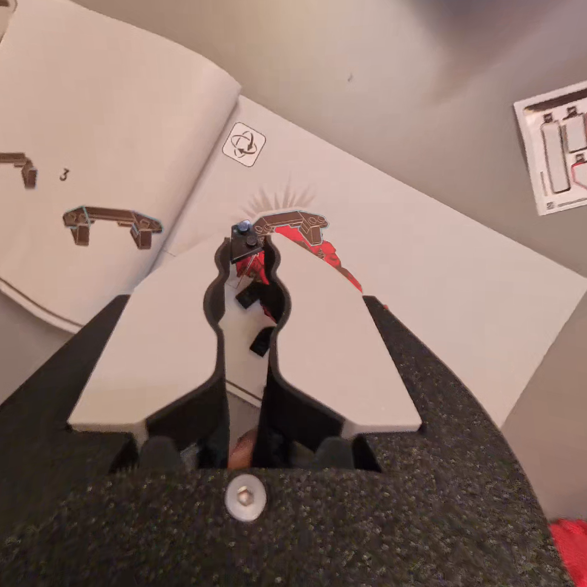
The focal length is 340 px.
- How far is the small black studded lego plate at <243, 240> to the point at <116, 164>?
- Around 0.062 m, point to point.
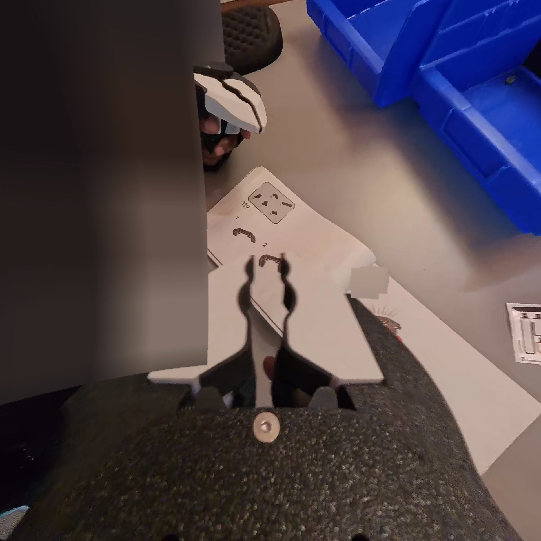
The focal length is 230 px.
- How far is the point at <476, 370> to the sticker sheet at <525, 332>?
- Around 0.057 m, point to point.
